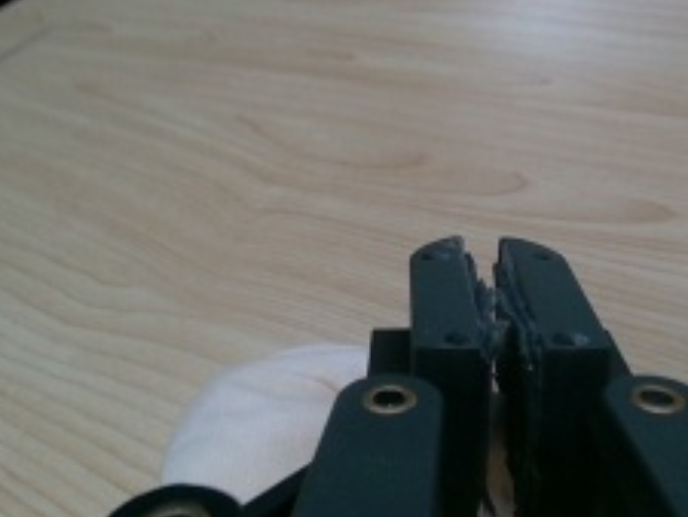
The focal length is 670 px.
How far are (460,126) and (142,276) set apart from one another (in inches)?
5.14

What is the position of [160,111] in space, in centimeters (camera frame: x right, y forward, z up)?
(-8.5, 32.9, 7.0)

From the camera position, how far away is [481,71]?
0.284m

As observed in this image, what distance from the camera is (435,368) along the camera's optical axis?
80 mm

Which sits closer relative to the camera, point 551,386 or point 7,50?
point 551,386

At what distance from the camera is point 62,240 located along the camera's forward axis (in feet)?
0.898

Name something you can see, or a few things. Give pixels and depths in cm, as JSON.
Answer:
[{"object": "bunched sock", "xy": [249, 423], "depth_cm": 13.0}]

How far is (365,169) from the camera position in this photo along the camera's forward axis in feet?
0.838

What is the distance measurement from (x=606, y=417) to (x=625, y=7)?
281 millimetres

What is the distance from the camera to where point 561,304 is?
86mm

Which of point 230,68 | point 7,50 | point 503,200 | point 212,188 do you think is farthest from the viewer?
point 7,50

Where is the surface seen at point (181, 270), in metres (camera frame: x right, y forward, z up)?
(-0.055, 0.242, -0.004)

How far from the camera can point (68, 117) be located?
0.349m

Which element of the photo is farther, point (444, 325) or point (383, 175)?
point (383, 175)

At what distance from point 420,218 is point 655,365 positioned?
9.4 cm

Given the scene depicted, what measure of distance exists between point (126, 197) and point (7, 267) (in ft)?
0.165

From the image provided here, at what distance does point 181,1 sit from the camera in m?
0.425

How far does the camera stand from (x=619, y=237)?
7.77 inches
